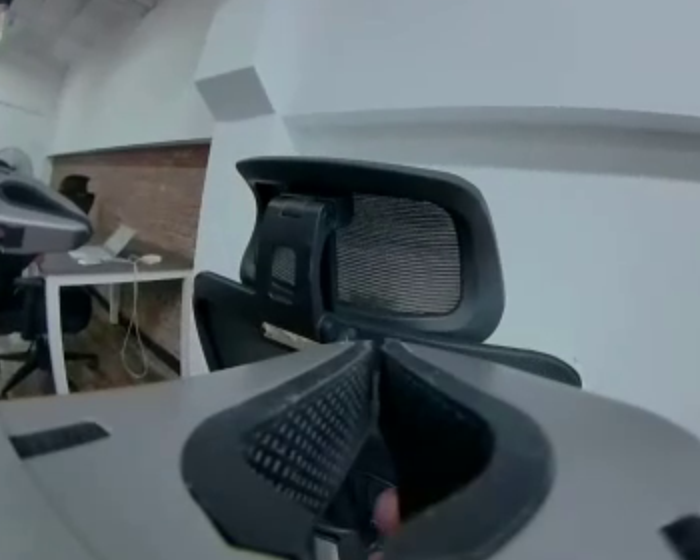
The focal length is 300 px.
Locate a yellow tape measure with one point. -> yellow tape measure not visible
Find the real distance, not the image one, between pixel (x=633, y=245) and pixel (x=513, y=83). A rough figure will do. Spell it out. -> sixty-five centimetres
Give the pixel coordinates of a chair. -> (x=373, y=239)
